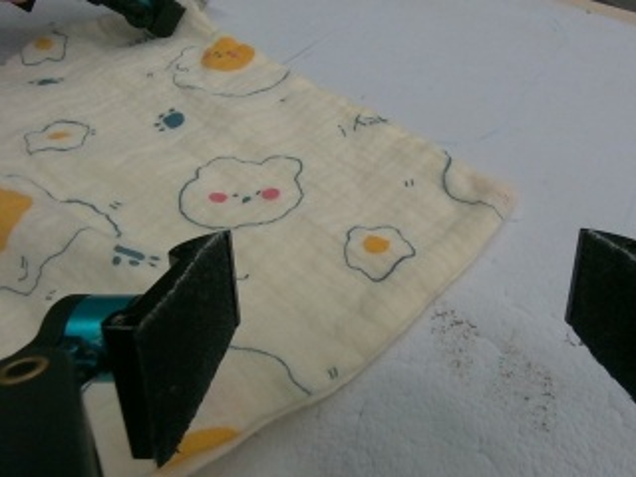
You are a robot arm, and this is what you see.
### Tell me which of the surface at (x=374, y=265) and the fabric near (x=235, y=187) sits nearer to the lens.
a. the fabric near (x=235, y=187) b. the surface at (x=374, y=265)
b.

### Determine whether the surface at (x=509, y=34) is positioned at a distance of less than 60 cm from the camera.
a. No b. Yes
b.

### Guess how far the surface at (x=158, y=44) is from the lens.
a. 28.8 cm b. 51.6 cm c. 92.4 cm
a.

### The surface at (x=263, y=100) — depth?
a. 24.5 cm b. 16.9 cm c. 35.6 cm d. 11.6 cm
a.

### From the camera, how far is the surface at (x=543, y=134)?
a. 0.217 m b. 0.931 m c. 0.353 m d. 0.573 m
a.

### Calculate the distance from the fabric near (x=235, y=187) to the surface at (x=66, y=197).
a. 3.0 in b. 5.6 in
a.

